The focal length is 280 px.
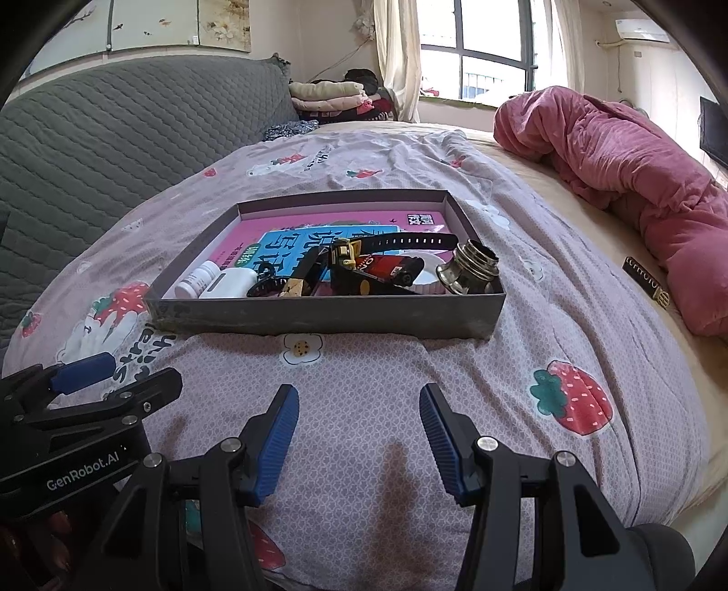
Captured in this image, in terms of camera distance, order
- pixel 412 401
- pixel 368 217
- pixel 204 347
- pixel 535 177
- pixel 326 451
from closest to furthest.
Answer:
pixel 326 451, pixel 412 401, pixel 204 347, pixel 368 217, pixel 535 177

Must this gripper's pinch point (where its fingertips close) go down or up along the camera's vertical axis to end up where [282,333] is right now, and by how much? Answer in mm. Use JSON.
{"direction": "up", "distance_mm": 25}

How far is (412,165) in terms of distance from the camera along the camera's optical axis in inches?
21.48

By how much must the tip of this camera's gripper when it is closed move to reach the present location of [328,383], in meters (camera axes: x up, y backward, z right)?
(-0.006, -0.049, -0.022)

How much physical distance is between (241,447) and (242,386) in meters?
0.114

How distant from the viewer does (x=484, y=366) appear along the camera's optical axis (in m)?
0.173

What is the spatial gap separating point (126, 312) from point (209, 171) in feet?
1.982

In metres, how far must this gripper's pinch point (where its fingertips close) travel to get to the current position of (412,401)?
0.048

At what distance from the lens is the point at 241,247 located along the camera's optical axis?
311 mm

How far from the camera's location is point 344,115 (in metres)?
1.527

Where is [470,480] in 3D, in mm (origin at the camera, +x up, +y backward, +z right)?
(-46, -65, 31)

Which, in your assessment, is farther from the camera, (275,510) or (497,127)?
(497,127)

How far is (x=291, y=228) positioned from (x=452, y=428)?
0.316m

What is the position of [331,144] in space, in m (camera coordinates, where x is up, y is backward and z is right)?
(0.533, -0.733, -0.092)

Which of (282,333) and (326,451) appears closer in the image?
(326,451)

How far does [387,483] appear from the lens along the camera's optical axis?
0.126 m

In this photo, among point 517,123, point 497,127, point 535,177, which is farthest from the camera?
point 497,127

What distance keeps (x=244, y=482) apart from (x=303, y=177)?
1.848 ft

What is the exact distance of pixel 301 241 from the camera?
0.302 metres

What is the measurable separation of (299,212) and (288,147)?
1.963 ft

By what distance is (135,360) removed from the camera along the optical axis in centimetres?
18.7

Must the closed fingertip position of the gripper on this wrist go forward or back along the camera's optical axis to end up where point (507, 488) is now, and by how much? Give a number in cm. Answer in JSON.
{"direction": "back", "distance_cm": 7.4}

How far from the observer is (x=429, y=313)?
0.181 meters

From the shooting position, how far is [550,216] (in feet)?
1.250

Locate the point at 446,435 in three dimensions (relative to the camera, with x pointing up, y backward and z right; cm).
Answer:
(-3.9, -8.4, 2.8)

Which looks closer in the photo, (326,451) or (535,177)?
(326,451)

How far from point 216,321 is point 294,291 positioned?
0.069 meters
